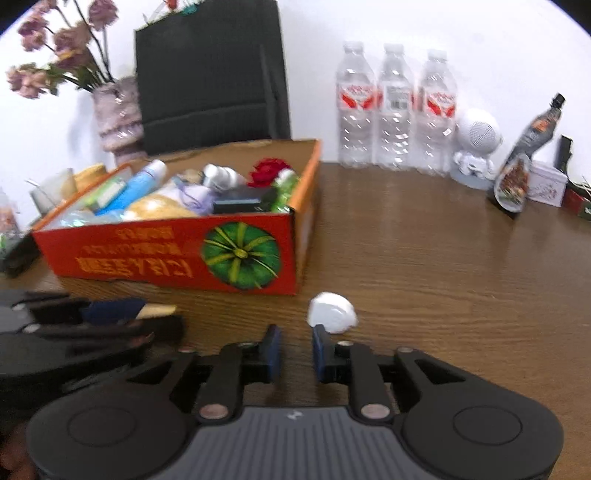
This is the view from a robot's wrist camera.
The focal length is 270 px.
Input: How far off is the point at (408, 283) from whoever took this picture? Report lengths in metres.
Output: Approximately 0.207 m.
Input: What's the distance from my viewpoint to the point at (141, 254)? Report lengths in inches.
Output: Approximately 7.7 in.
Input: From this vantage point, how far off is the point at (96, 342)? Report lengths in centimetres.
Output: Approximately 10.2 cm.
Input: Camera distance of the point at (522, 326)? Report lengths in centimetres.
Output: Approximately 15.6 cm.
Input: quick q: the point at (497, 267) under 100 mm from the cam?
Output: No.
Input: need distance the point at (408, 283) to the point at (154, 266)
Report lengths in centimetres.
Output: Approximately 20.6 cm.
